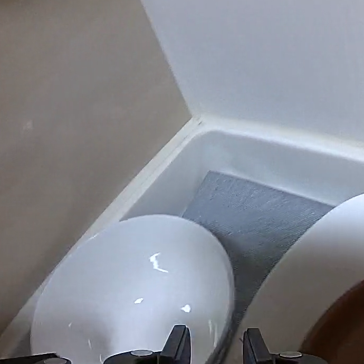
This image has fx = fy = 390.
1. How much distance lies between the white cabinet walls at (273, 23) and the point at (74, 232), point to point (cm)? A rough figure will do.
Around 18 cm, point to point.
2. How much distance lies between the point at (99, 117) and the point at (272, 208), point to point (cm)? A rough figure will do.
Around 13 cm, point to point.
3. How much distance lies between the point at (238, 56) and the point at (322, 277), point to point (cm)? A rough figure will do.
Around 14 cm, point to point.
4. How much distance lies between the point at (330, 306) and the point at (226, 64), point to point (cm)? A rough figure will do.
Around 16 cm, point to point.
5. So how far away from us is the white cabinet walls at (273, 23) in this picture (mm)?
The depth is 193 mm.
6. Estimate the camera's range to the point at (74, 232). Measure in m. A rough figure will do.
Approximately 0.25 m.
